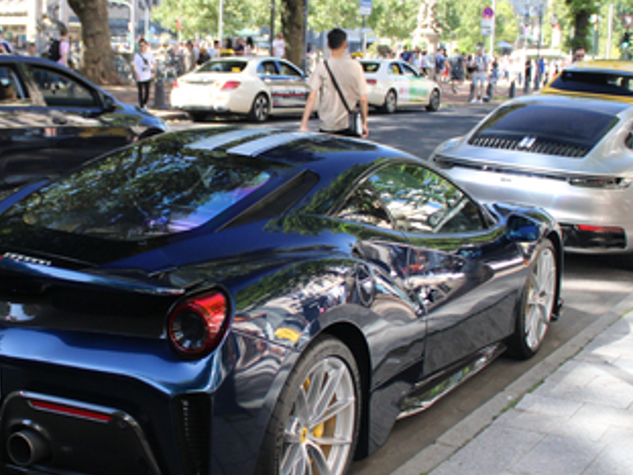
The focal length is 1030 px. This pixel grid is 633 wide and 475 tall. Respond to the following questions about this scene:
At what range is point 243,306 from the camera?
3.42 meters

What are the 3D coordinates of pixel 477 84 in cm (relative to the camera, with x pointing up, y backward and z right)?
(622, -4268, 650)

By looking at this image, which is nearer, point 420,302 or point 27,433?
point 27,433

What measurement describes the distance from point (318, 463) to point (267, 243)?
84cm

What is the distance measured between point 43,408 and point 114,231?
2.63ft

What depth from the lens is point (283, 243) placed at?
12.8 feet

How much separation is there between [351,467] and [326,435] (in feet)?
2.16

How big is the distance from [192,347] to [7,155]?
676cm

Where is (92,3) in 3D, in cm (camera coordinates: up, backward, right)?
(650, -2808, -621)

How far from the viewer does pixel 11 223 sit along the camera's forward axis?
405 centimetres

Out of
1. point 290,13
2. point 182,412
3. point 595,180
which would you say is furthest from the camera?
point 290,13

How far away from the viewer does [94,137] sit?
10.3 meters

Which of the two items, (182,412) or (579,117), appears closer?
(182,412)

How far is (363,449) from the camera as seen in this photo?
4.15 m

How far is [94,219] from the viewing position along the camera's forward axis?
3.99 meters

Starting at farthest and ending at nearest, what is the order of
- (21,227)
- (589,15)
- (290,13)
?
(589,15) → (290,13) → (21,227)

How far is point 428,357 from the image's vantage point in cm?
463

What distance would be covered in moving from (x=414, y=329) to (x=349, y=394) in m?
0.60

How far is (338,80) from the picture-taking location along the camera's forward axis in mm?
10282

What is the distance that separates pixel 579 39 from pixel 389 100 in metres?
14.8

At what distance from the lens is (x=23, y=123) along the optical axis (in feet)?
31.6

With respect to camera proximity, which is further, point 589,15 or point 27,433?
point 589,15

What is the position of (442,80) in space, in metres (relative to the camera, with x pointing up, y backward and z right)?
(8.22, -54.70, 6.56)
